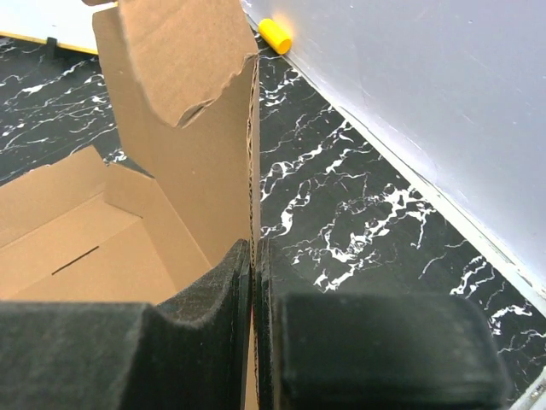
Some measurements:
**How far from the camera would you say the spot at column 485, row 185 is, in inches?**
approx. 16.5 inches

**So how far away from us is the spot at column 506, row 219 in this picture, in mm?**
approx. 420 millimeters

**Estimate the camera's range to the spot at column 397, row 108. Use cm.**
approx. 46.0 centimeters

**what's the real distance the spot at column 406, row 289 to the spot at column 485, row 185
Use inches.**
approx. 6.5 inches

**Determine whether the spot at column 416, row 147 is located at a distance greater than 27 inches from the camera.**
no

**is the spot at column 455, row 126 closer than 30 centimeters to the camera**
no

